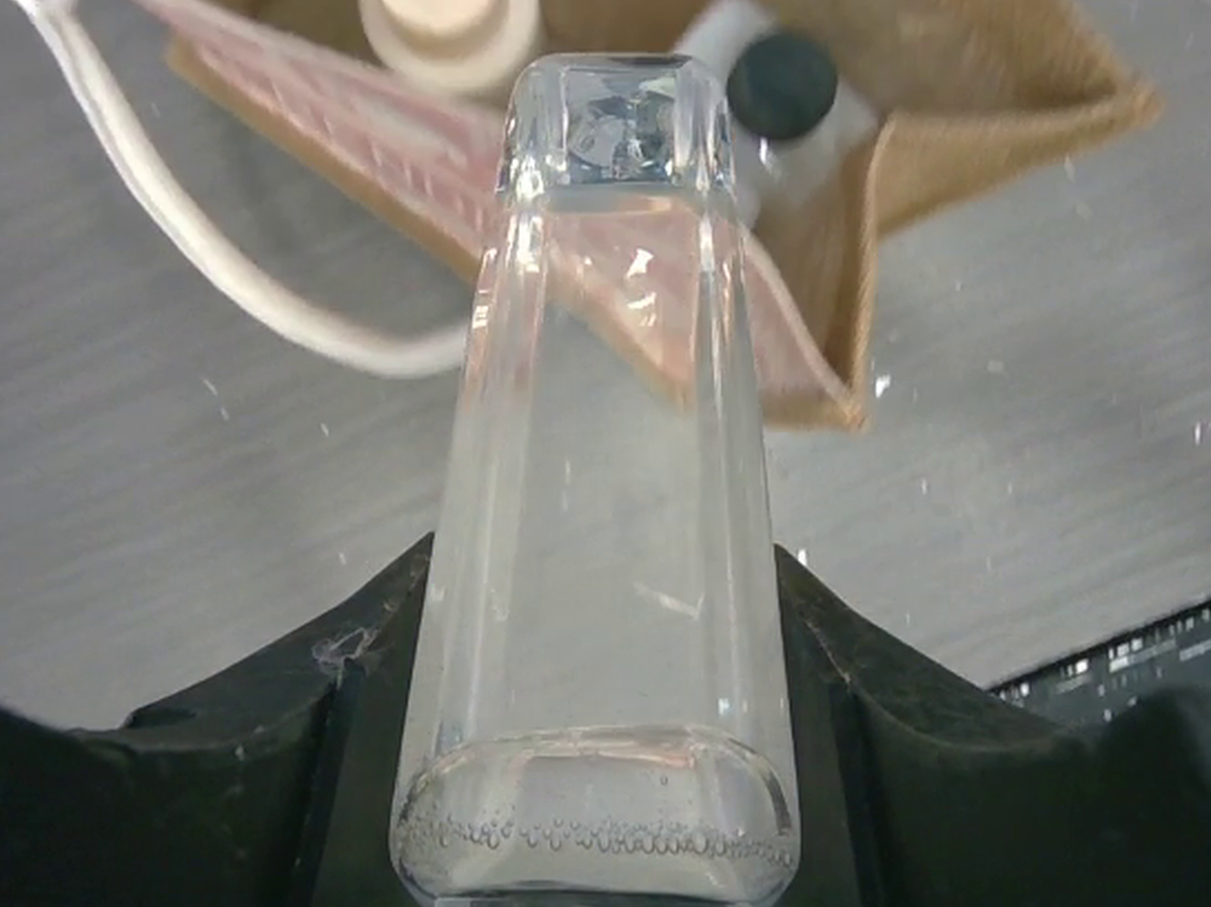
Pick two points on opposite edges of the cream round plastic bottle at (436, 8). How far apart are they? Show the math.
Actual size: about 6.6 cm
Endpoints: (360, 8), (537, 8)
Size in pixels = 537 - 360 = 177 px
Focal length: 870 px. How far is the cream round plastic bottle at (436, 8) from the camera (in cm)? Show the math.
Depth = focal length * actual size / size in pixels = 870 * 6.6 / 177 = 32.4 cm
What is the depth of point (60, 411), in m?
0.47
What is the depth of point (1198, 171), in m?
0.46
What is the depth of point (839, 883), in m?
0.08
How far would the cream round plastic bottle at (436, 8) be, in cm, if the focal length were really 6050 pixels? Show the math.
Depth = focal length * actual size / size in pixels = 6050 * 6.6 / 177 = 225.6 cm
